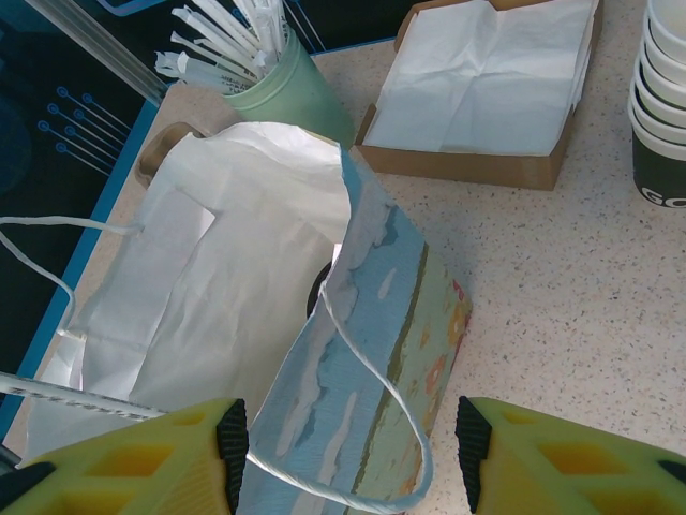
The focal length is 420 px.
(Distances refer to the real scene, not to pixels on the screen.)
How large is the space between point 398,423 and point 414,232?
5.36 inches

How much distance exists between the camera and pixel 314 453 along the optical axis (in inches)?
8.12

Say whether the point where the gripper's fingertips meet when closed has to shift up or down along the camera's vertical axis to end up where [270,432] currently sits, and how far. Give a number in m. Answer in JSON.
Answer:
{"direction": "down", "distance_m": 0.033}

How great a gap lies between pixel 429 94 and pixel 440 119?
41 mm

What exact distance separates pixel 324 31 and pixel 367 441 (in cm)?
60.4

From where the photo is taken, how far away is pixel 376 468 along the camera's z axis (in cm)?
28.1

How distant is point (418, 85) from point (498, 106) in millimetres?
106

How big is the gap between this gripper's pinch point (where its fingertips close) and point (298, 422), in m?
0.103

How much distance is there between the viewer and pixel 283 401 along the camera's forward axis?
0.171 meters

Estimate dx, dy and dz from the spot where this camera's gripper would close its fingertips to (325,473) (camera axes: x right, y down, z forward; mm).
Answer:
(-12, 77, 128)

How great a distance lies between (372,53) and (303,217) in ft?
1.249

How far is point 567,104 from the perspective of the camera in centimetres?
38.8

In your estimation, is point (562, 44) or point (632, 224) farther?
point (562, 44)

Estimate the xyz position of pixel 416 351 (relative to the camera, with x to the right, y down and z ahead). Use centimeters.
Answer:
(5.0, 6.2, 29.1)

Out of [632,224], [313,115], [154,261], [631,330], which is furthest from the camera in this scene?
[313,115]

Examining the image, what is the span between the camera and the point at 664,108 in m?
0.253

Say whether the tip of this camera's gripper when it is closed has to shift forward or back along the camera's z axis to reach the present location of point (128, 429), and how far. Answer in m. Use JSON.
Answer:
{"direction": "back", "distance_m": 0.019}

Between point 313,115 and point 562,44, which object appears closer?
point 562,44

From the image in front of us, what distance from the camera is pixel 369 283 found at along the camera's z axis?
22.1 centimetres

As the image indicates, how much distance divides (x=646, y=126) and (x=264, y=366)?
331mm

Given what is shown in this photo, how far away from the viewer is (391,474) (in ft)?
1.004

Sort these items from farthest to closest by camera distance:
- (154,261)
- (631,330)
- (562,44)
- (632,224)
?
(562,44)
(632,224)
(631,330)
(154,261)

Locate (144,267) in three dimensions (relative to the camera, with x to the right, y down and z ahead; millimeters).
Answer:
(-122, 4, 255)

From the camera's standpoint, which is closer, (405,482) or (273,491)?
(273,491)

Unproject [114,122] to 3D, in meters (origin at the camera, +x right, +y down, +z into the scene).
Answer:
(-0.465, -0.280, 0.839)

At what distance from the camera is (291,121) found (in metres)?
0.477

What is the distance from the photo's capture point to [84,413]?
23.5 centimetres
